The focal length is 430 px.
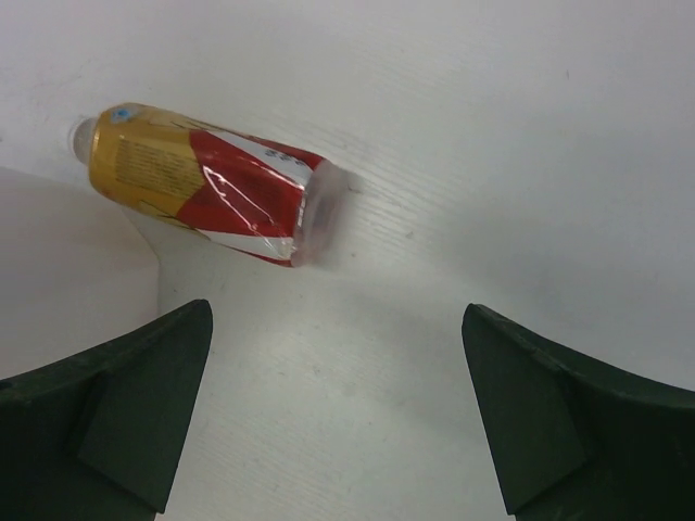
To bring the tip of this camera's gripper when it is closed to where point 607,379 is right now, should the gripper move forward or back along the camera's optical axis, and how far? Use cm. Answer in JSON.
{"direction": "back", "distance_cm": 6.9}

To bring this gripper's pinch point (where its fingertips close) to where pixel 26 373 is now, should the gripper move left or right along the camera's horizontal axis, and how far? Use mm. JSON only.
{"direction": "left", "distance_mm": 61}

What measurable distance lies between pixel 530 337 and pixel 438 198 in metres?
0.169

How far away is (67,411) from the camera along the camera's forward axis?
0.239 feet

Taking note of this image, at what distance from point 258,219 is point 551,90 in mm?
185

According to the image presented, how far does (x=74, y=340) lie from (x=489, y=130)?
0.267 metres

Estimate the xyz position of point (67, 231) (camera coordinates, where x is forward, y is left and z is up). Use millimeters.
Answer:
(256, 168, 17)

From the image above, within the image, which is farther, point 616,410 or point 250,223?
point 250,223

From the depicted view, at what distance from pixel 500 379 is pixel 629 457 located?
51 mm

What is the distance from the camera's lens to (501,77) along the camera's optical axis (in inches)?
10.01

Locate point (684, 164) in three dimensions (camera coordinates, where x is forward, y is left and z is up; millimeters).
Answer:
(236, -190, 53)

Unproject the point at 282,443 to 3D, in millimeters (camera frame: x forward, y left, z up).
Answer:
(299, 44, -130)

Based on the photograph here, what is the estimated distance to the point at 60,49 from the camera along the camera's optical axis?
319 mm

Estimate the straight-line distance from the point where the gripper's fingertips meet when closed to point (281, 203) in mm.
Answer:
96

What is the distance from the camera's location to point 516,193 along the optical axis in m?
0.256

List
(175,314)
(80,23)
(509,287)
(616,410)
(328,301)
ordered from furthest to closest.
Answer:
(80,23), (328,301), (509,287), (175,314), (616,410)

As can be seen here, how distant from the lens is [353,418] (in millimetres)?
287

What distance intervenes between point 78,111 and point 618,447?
1.243ft

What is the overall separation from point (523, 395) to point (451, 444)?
0.198 m

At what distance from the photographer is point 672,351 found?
24.3 centimetres

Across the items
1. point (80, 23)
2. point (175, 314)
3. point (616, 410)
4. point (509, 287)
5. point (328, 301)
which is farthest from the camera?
point (80, 23)

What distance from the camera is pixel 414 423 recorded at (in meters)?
0.278

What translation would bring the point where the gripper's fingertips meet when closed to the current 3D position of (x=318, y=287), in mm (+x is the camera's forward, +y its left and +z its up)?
(137, 15, 0)

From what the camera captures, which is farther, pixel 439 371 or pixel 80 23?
pixel 80 23

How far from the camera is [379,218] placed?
10.84 inches

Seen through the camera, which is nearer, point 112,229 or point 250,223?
point 250,223

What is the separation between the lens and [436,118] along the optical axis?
264 millimetres
